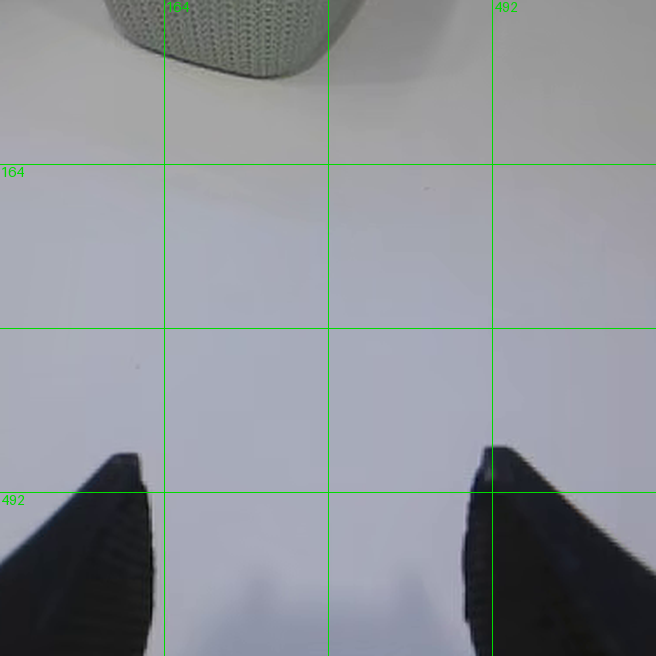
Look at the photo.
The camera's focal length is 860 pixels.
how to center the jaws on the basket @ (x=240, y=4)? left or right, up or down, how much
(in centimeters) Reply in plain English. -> Needs 2.7 cm left and 2.5 cm up to point at the basket @ (x=240, y=4).
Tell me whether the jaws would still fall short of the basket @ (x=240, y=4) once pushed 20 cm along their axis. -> Yes
